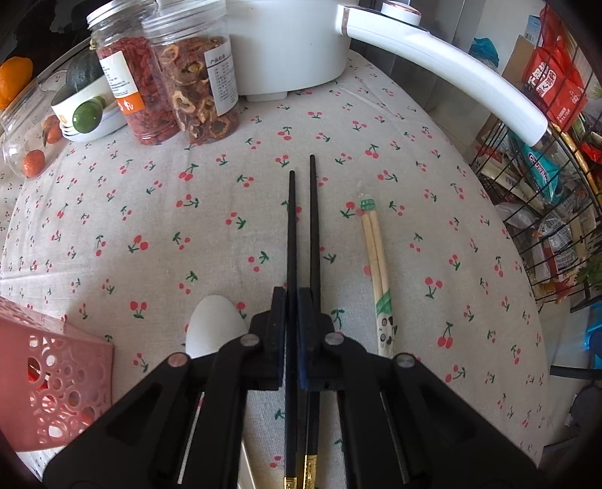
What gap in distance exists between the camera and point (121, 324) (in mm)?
111

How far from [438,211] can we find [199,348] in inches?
7.29

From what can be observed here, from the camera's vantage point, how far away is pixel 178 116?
0.152 metres

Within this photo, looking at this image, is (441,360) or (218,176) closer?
(441,360)

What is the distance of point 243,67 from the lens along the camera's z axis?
15.4cm

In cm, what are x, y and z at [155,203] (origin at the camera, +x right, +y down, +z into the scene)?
(-10.0, -2.4, 14.8)

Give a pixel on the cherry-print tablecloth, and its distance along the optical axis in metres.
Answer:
[151, 226], 0.141 metres

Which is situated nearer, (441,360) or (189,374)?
(189,374)

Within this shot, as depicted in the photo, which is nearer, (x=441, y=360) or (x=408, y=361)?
(x=408, y=361)

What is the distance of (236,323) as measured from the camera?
0.370 ft

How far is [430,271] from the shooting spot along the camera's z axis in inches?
5.20

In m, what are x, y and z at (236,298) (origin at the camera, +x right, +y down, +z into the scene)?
(-0.031, 0.035, 0.124)

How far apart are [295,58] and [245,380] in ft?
0.741

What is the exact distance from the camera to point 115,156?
0.171 m

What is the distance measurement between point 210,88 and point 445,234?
0.201 m

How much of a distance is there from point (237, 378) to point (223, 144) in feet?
0.559

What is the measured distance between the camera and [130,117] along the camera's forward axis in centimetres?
14.6

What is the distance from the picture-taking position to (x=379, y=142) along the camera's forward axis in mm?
183
